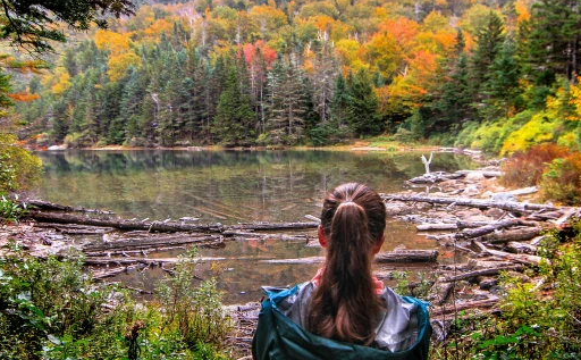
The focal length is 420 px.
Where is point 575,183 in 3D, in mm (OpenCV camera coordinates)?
(8646, 95, 12538)

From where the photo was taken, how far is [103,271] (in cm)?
1074

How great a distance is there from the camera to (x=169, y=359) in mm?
3101

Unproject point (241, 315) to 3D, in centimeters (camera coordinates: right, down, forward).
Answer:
(-89, 246, 777)

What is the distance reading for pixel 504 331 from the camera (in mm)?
4275

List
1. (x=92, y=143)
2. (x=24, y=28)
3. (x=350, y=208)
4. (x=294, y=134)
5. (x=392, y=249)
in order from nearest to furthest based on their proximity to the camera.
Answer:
(x=350, y=208) < (x=24, y=28) < (x=392, y=249) < (x=294, y=134) < (x=92, y=143)

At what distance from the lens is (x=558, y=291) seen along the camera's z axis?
4.87 meters

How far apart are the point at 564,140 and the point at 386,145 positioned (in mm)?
32101

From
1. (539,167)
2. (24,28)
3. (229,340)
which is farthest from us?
(539,167)

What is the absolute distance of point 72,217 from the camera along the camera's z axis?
15.4 metres

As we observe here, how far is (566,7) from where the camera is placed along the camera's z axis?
92.6 feet

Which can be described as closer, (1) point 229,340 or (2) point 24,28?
(2) point 24,28

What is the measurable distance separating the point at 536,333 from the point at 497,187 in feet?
57.0

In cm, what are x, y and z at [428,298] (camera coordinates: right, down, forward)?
(191, 163, 582)

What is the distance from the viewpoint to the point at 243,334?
22.9 feet

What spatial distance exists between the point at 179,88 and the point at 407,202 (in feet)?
178

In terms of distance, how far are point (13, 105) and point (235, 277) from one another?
831 cm

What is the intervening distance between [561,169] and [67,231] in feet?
53.4

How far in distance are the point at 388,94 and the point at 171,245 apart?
50.2 meters

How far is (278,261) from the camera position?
11419 millimetres

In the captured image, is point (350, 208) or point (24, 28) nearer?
point (350, 208)

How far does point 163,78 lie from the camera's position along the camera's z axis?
70.5m
